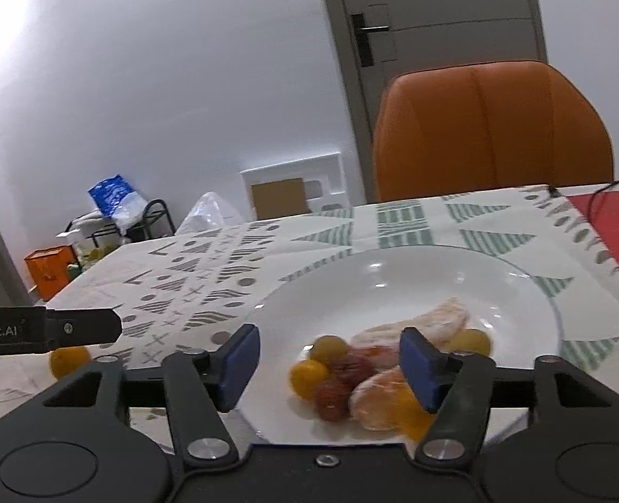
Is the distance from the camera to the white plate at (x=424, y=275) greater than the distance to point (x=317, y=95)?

no

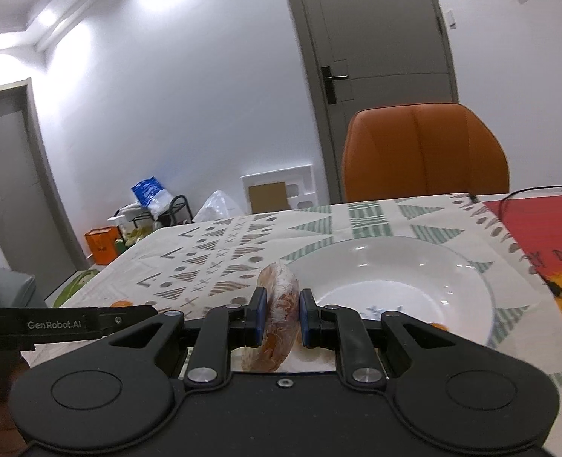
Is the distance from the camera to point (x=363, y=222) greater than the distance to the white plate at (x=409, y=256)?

yes

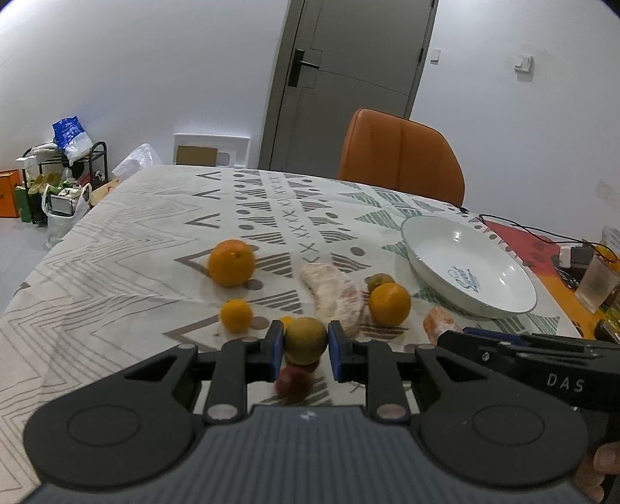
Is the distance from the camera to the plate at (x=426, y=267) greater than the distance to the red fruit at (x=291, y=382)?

yes

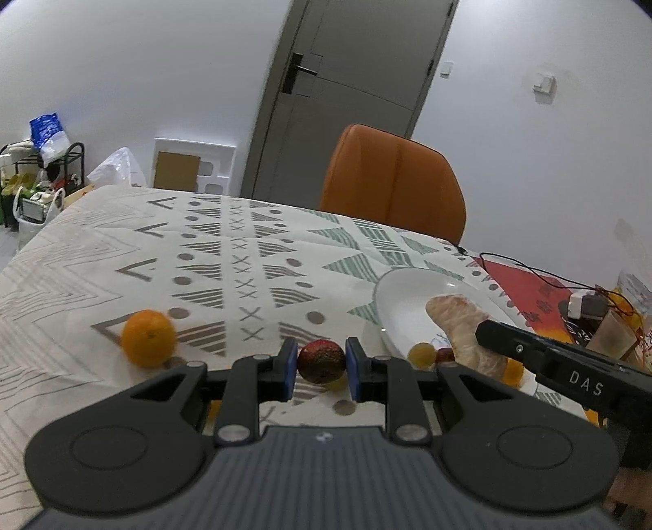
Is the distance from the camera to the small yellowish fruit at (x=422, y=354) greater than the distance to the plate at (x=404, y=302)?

no

